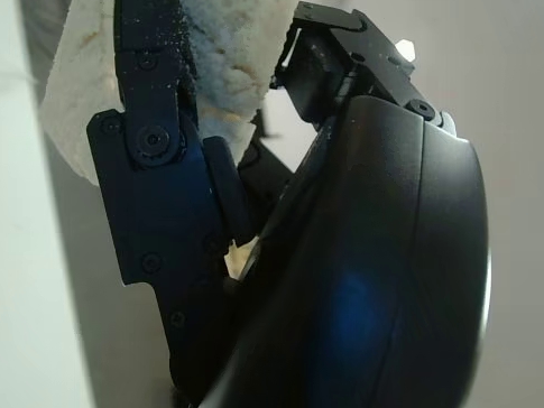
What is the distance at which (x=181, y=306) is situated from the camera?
0.071 meters

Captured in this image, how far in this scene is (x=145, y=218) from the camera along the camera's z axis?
0.234 ft

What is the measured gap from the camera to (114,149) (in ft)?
0.233

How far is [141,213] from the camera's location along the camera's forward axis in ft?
0.234

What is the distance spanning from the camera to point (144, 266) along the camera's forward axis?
0.071 metres
